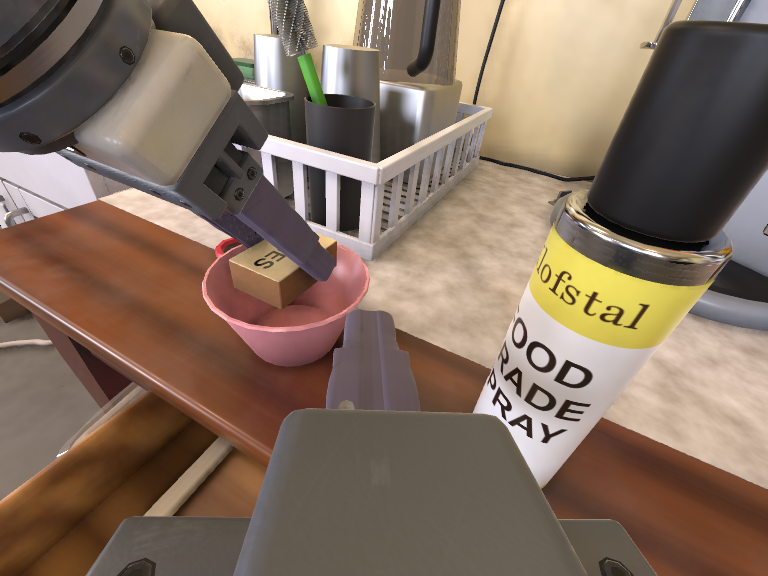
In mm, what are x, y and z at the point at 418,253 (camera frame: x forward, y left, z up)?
(392, -39, 39)

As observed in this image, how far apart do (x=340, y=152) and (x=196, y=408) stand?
0.260 metres

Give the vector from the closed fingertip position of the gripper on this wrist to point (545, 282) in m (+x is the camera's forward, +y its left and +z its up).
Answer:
(-0.040, -0.066, 0.020)

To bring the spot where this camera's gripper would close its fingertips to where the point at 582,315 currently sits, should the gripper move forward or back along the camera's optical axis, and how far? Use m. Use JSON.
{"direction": "back", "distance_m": 0.050}

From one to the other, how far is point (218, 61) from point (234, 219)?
9.4 cm

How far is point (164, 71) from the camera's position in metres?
0.092

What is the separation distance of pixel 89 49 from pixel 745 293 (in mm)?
492

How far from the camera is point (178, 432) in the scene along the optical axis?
31.2cm

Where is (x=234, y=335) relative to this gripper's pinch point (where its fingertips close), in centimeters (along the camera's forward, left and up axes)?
(10.3, 10.8, -1.8)

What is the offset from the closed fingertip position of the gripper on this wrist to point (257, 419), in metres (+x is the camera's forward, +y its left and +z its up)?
(0.050, 0.071, -0.063)

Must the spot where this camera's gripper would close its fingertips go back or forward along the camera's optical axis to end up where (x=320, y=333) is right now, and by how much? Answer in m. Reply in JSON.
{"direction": "forward", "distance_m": 0.053}

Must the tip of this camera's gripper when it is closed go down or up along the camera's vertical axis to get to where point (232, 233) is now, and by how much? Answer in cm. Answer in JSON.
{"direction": "up", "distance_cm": 5.1}

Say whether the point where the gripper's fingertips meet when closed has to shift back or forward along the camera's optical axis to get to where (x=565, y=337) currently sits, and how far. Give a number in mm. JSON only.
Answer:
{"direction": "back", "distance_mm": 42}

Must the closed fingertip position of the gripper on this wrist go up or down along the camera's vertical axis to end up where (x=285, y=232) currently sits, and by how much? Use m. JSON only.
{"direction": "up", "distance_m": 0.045}

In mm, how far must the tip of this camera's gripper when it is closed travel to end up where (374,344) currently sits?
35

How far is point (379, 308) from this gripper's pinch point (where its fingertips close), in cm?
14.3

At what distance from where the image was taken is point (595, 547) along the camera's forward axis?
2.16 inches

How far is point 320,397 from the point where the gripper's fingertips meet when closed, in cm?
9.3

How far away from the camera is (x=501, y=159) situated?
28.79 inches

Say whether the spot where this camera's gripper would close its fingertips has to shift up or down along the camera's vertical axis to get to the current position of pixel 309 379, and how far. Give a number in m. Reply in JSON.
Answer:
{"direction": "down", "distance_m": 0.046}
